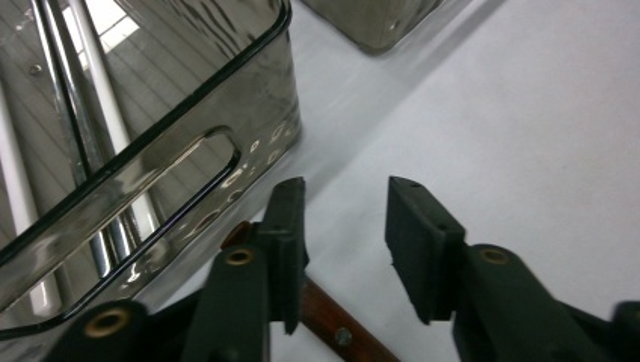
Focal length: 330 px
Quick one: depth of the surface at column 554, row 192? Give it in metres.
I'd estimate 0.146 m.
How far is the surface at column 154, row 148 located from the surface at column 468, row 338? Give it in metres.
0.082 m
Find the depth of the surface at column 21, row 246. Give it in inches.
Roughly 2.8 in.
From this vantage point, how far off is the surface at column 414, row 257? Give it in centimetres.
It's roughly 8.2 cm from the lens.
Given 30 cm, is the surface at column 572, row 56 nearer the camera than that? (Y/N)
Y
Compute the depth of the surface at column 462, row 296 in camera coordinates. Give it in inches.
Estimated at 2.7 in.
